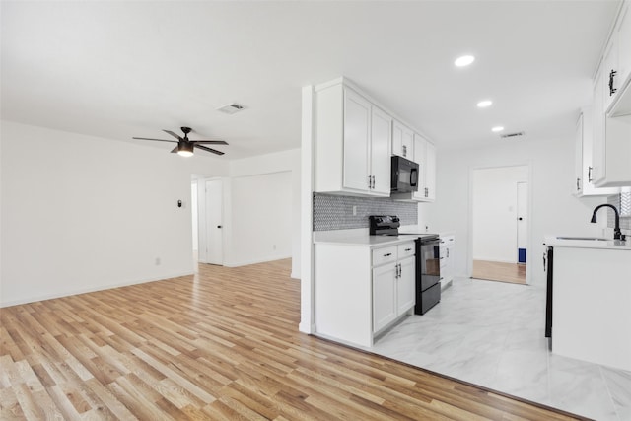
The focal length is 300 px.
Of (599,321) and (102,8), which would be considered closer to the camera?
(102,8)

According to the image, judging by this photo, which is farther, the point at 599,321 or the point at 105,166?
the point at 105,166

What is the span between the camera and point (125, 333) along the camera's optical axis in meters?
2.97

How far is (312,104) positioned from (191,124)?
2.13 m

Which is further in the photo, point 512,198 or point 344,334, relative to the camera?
point 512,198

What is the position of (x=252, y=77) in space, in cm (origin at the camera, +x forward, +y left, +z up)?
(280, 58, 123)

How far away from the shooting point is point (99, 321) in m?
3.33

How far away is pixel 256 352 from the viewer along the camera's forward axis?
8.34ft

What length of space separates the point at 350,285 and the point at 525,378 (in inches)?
54.6

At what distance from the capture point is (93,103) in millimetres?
3391

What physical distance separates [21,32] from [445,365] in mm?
3837

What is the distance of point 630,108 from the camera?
205 cm

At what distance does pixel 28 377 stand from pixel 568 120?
20.4 feet

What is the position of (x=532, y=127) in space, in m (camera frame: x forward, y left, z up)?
(4.34, -3.11, 1.18)

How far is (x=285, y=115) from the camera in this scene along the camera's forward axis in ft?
12.8

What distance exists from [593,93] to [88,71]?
4.58m

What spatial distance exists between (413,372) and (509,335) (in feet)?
4.23

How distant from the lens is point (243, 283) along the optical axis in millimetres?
5137

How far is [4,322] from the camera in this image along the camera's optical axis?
10.9 ft

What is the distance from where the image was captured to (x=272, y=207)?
309 inches

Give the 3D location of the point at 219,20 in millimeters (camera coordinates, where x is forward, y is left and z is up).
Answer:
(1975, 626, 1238)

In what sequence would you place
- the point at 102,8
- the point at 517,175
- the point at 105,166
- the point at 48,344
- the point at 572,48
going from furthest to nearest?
the point at 517,175 > the point at 105,166 > the point at 48,344 > the point at 572,48 > the point at 102,8

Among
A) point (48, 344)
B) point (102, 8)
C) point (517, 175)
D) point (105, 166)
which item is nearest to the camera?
point (102, 8)
